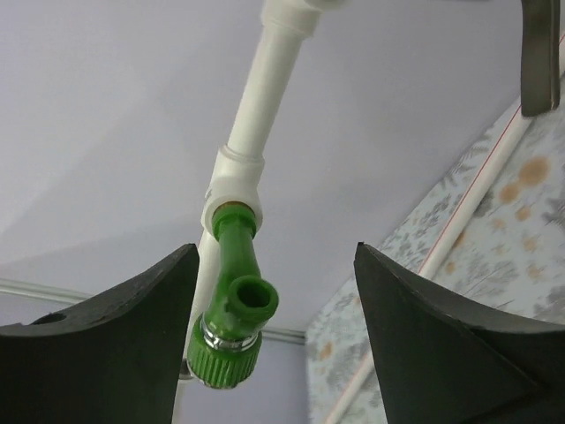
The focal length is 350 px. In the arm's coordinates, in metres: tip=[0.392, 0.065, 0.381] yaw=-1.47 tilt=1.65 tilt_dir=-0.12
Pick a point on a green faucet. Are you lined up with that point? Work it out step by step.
Green faucet: at (234, 309)
Going straight down, the gripper lands: right of the picture
Offset right in the picture ≈ -0.015 m
Offset up in the picture ≈ -0.022 m
Picture right, in the arm's axes = (cos(yaw), sin(yaw)) = (cos(-1.47), sin(-1.47)) = (0.101, -0.995)
Picture up, in the arm's axes = (-sin(yaw), cos(yaw)) = (0.995, 0.101)
Move = offset right × picture right + offset up × picture up = -0.015 × (0.101, -0.995) + (-0.022) × (0.995, 0.101) = (-0.023, 0.013) m
New position = tip + move = (0.392, 0.065) + (-0.023, 0.013) = (0.369, 0.078) m
Length of the move = √((-0.023)² + 0.013²) = 0.026 m
Lined up (within 0.02 m)? 0.026 ≥ 0.02, so no
